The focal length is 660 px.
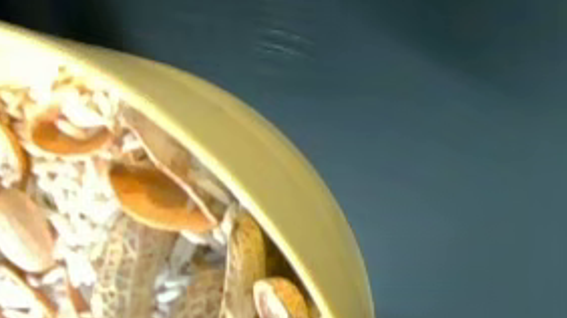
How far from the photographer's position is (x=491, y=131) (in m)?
0.191

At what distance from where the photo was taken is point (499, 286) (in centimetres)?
20.5

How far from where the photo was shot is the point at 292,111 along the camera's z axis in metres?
0.217

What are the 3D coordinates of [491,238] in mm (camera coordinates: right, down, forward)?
(66, 25, 201)

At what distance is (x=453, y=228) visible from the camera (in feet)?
0.675

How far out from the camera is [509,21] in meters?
0.180

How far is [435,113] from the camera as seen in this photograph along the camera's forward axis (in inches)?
7.76

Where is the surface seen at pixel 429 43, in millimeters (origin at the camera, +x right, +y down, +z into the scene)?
(44, -35, 192)

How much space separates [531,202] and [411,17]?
0.067 meters

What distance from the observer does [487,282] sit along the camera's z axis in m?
0.206

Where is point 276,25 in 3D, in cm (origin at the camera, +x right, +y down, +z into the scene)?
(-0.2, -4.2, 21.0)

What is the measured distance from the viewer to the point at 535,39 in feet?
0.586

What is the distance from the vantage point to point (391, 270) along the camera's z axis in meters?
0.219
